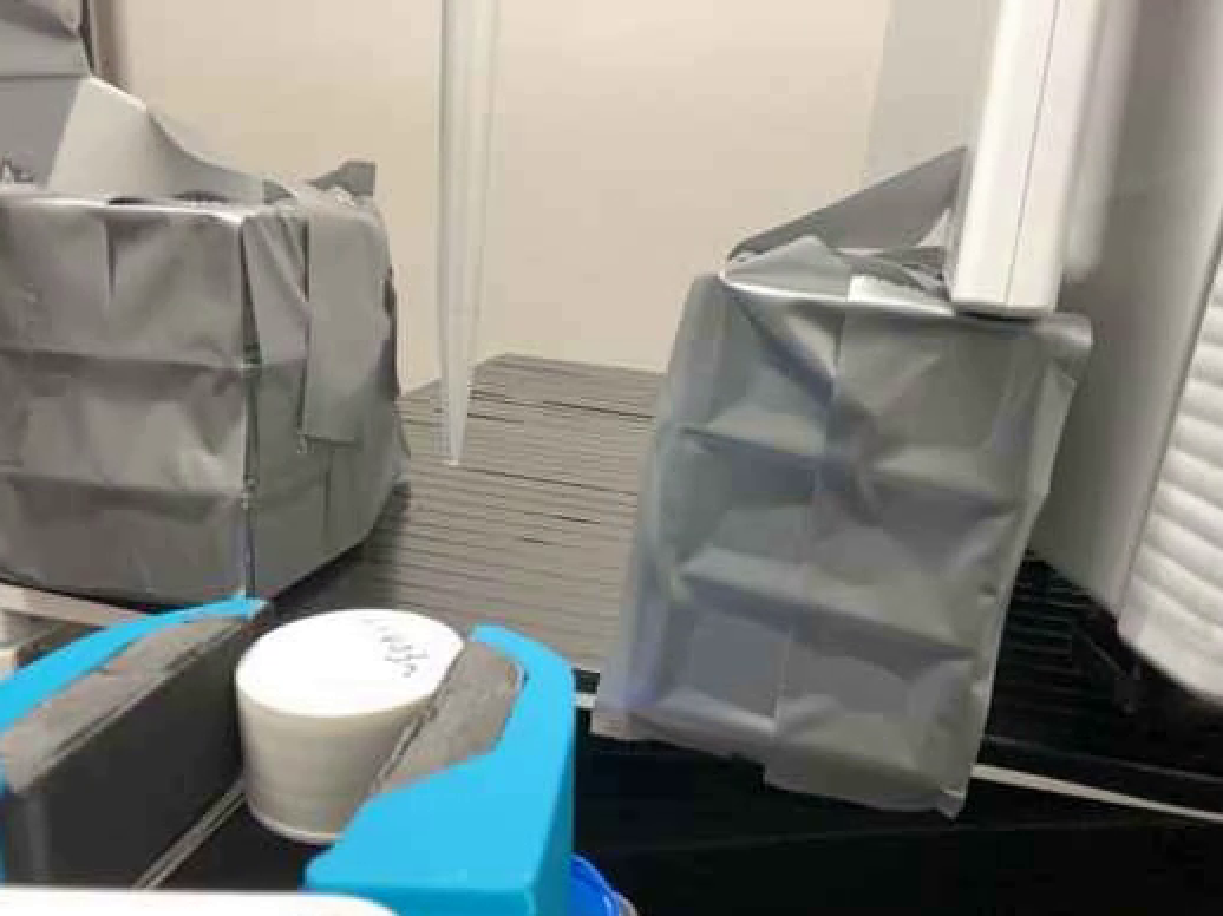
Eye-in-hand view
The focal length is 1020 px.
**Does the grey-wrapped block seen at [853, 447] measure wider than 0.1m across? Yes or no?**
No

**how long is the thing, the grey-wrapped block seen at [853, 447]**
0.164m

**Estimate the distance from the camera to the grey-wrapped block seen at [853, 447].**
0.226m

